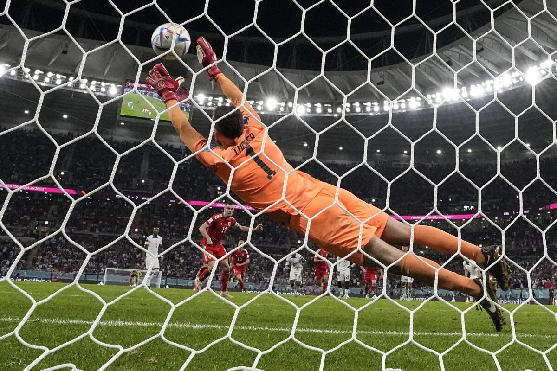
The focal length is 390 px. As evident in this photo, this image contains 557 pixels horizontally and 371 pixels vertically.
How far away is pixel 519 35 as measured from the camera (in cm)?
1139

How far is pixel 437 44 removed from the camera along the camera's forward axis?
12133 mm

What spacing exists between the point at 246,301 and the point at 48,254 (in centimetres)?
1195

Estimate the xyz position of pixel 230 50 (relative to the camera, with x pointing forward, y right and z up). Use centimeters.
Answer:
(1384, -169, 475)

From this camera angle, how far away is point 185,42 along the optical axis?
2.76m

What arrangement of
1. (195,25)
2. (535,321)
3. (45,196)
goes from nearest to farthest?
(535,321) < (195,25) < (45,196)

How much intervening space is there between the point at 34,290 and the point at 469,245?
573 cm

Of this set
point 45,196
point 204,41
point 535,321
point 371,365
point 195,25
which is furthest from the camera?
point 45,196

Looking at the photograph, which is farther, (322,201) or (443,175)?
(443,175)

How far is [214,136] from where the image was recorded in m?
2.70

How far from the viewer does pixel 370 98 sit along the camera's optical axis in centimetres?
1531

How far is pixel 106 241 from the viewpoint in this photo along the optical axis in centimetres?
1614

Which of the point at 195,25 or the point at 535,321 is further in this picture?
the point at 195,25

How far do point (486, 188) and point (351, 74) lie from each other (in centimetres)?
861

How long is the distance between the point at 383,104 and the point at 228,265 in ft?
36.3

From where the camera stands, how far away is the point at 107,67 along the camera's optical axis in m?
14.2

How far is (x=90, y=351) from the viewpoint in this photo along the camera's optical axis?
66.1 inches

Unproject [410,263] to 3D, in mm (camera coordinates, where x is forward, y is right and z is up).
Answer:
(2309, 776, -457)

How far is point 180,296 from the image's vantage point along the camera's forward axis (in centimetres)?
589

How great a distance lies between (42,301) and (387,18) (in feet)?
32.6

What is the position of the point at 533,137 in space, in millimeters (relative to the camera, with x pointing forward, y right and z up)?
(15156, 9846, 1837)

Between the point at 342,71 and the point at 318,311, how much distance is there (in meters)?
11.0

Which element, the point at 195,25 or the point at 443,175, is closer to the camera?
the point at 195,25
